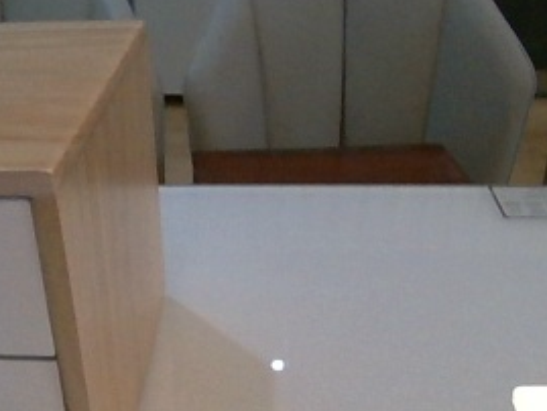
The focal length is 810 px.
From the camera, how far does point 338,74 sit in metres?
1.255

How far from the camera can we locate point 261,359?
0.592 metres

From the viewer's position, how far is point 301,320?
2.108 ft

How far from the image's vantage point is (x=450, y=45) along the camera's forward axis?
1232 mm

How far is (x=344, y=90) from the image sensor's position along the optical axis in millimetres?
1261

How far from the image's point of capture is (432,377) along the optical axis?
1.899 ft

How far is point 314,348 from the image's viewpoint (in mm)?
606

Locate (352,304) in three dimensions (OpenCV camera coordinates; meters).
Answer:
(0.064, 0.082, 0.667)

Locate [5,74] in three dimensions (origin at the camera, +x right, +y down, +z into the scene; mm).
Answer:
(-152, -74, 462)

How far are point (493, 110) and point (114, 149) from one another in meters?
0.842

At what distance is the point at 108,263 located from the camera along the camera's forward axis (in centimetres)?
43.3

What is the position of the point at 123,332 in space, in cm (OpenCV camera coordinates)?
(-9.0, 7.6, 47.5)

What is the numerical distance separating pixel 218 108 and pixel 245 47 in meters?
0.094

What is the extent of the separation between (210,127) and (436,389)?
0.728 meters

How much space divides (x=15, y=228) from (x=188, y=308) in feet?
1.059

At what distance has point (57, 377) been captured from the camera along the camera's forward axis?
37.3 centimetres

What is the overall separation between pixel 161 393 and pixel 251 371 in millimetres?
69
